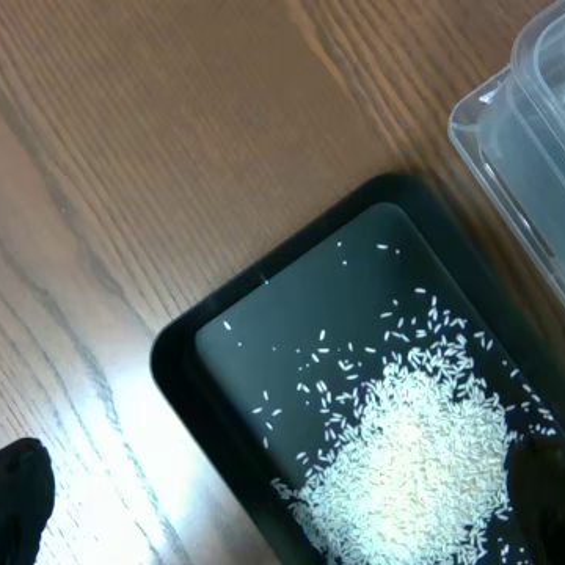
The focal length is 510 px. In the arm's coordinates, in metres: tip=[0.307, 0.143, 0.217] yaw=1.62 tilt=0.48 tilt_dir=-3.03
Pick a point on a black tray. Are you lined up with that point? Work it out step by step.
Black tray: pixel (234, 350)
Going straight down, the gripper lands at: (285, 346)
Error right in the picture ≈ -0.033 m
Error up in the picture ≈ -0.003 m
Picture right, in the arm's axes = (cos(yaw), sin(yaw)) = (cos(1.62), sin(1.62)) = (-0.049, 0.999)
Picture up, in the arm's axes = (-sin(yaw), cos(yaw)) = (-0.999, -0.049)
Move = error right × picture right + error up × picture up = -0.033 × (-0.049, 0.999) + (-0.003) × (-0.999, -0.049) = (0.005, -0.033) m
Target = tip + move = (0.307, 0.143) + (0.005, -0.033) = (0.312, 0.110) m
Distance to move = √(0.005² + (-0.033)²) = 0.033 m
Lined up (within 0.02 m)? 0.033 ≥ 0.02, so no
